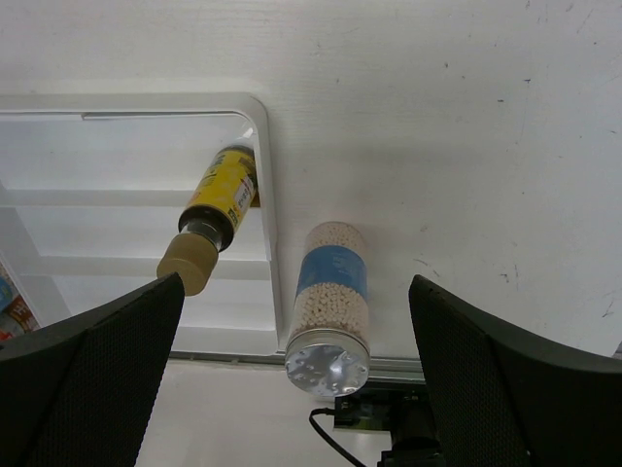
How far in front of the tool tip does the bottle near [210, 219] sit along the gripper's axis, ignoring sideways offset (centimetres)?
7.7cm
How far ahead, along the approach direction, is the silver lid near [327, 360] from the gripper fingers (centimetres)?
1.4cm
Would you need to slide right to line up with the bottle near [210, 219]?
no
